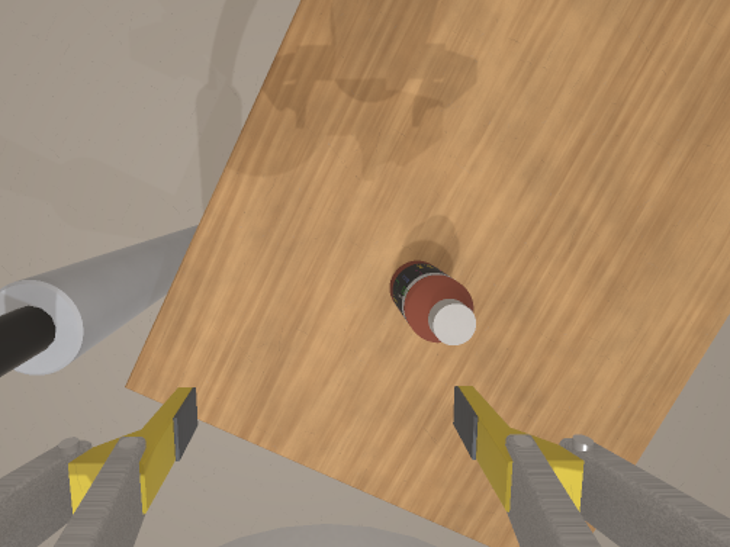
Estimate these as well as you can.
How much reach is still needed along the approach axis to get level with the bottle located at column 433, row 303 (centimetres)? Estimated 15.8 cm.
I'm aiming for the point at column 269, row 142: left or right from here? That's left.
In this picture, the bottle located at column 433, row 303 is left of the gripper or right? Right, judging by the image.
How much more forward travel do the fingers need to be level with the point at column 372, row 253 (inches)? I'd say 9.8 in.
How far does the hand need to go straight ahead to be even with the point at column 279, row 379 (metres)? Approximately 0.246 m.
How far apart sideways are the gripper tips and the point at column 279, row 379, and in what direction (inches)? My estimate is 1.7 in left.
